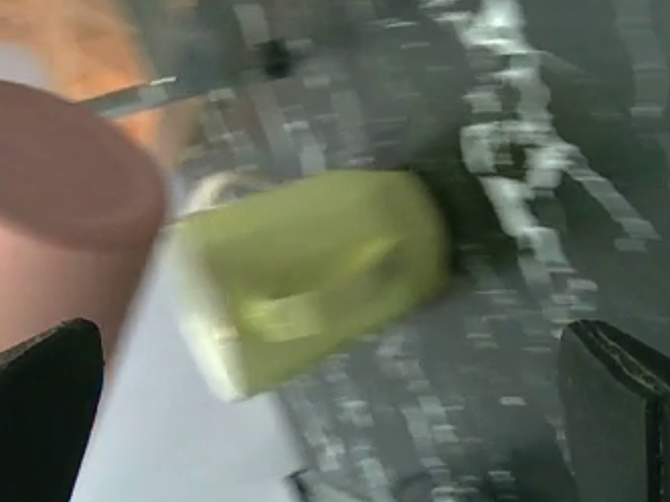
i need the depth for the spot at pixel 456,306
~37.4 cm

Tell me how far into the scene the spot at pixel 533,57 sits, measured from the camera.
~25.8 cm

distance from camera to the spot at pixel 225,375?
~32.5 cm

Depth reading at the spot at pixel 585,96?
~24.2 cm

How much distance separates the camera from the spot at pixel 341,322?
~33.9 cm

Please tell me the depth of the spot at pixel 507,29 as seen from the camera.
~26.5 cm

Does the spot at pixel 573,43 fall at a range of less than 60 cm from the camera?
yep

Estimate the distance that separates the spot at pixel 456,306 and the spot at pixel 341,322.
~6.5 cm

